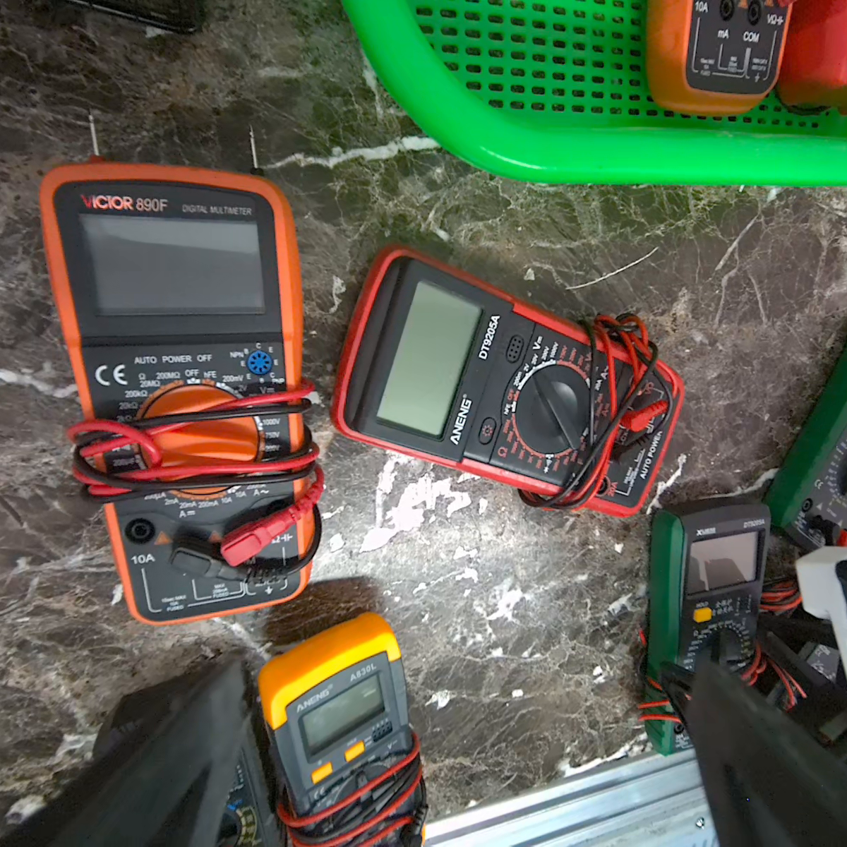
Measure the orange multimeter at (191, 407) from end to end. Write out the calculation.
Physical size ≈ 16.6 cm
Edge pixels: (161, 166), (217, 615)
Size in the image = √((217 - 161)² + (615 - 166)²) = 452 px
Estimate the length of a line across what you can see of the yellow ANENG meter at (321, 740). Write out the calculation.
Physical size ≈ 7.0 cm
Edge pixels: (272, 748), (409, 726)
Size in the image = √((409 - 272)² + (748 - 726)²) = 139 px
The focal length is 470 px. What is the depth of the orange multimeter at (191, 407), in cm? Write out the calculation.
Depth = focal length × physical size / size in the image = 470 × 16.6 / 452 = 17.3 cm
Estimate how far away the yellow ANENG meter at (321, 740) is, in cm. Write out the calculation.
Depth = focal length × physical size / size in the image = 470 × 7.0 / 139 = 23.7 cm
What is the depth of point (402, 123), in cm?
22.3
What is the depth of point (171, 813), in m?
0.07
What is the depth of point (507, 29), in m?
0.22
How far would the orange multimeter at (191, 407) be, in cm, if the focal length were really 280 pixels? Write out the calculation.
Depth = focal length × physical size / size in the image = 280 × 16.6 / 452 = 10.3 cm
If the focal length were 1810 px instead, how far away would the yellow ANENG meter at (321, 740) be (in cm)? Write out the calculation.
Depth = focal length × physical size / size in the image = 1810 × 7.0 / 139 = 91.2 cm
